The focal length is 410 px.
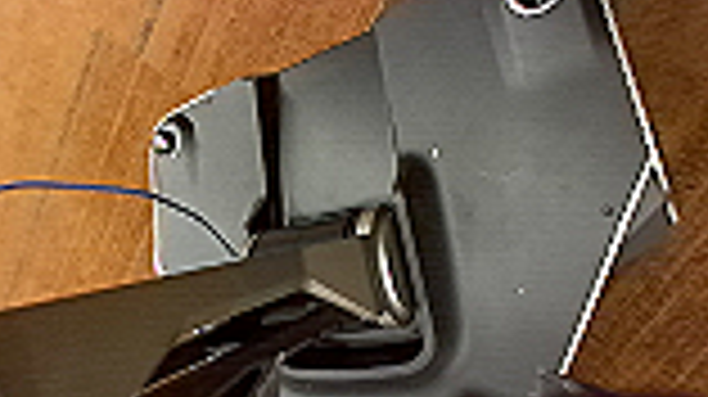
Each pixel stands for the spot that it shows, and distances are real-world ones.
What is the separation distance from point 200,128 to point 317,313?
41.0 centimetres

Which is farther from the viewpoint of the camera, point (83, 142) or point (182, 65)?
point (83, 142)

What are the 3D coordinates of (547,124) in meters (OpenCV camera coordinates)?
(0.190, -0.073, 0.398)

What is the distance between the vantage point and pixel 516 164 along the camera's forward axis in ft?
1.327

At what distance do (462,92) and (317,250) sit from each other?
0.795 ft

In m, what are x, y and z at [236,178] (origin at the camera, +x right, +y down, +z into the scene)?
(-0.168, -0.029, 0.584)

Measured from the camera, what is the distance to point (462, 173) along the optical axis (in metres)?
0.424

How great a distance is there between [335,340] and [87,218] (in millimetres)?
968

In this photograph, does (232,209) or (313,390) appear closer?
(313,390)

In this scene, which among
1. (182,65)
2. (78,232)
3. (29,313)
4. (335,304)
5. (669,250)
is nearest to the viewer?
(29,313)

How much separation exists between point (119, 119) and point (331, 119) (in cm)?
81.0

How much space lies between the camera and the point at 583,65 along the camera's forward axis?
1.275 feet

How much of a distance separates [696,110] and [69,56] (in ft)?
4.676

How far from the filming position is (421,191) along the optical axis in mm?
435

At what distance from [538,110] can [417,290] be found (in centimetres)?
21.5

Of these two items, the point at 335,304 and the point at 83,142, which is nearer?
the point at 335,304

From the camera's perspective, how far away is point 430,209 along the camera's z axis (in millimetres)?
428

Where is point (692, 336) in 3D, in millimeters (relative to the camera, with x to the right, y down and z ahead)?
(474, 193, 565)

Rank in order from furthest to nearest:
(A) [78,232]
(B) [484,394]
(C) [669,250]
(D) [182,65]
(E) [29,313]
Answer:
1. (A) [78,232]
2. (D) [182,65]
3. (C) [669,250]
4. (B) [484,394]
5. (E) [29,313]

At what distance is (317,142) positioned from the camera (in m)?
0.563

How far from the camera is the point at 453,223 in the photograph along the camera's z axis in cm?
41.8

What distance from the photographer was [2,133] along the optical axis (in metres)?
1.274

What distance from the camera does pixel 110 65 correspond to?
1110 millimetres
